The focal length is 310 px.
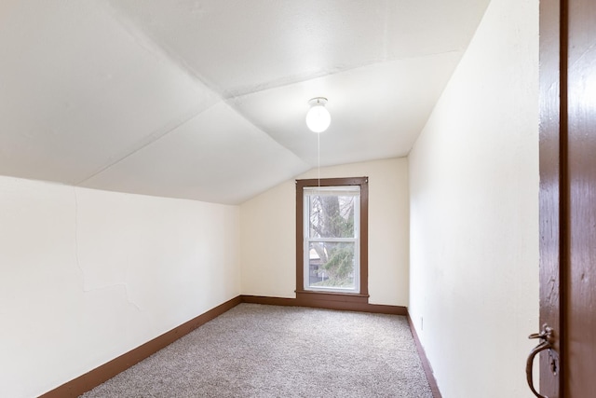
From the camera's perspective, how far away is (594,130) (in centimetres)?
58

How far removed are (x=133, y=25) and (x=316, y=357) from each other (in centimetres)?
283

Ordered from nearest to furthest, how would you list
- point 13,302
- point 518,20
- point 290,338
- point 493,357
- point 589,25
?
point 589,25 → point 518,20 → point 493,357 → point 13,302 → point 290,338

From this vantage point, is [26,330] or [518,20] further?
[26,330]

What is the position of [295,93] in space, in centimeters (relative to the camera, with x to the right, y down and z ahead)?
(-1, -64, 192)

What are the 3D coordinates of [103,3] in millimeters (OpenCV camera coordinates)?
(-656, -661, 1059)

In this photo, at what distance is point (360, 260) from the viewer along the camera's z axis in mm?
4332

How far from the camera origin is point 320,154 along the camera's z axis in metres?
3.63

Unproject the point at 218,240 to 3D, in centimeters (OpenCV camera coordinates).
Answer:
(-107, 55, 421)

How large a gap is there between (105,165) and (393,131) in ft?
7.70

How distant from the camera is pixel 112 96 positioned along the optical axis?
151 cm

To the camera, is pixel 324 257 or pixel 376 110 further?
pixel 324 257

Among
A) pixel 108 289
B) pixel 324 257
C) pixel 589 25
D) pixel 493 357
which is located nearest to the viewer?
pixel 589 25

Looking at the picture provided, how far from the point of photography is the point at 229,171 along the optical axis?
125 inches

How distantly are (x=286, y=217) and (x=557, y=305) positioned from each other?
3993 mm

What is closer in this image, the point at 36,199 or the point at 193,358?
the point at 36,199

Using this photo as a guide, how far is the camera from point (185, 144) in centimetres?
226

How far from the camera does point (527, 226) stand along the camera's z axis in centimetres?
91

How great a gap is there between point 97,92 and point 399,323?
374 cm

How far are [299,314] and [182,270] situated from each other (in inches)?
63.9

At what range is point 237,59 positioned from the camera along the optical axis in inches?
58.5

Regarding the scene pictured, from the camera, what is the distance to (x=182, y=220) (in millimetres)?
3488

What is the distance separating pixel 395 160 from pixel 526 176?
3414mm
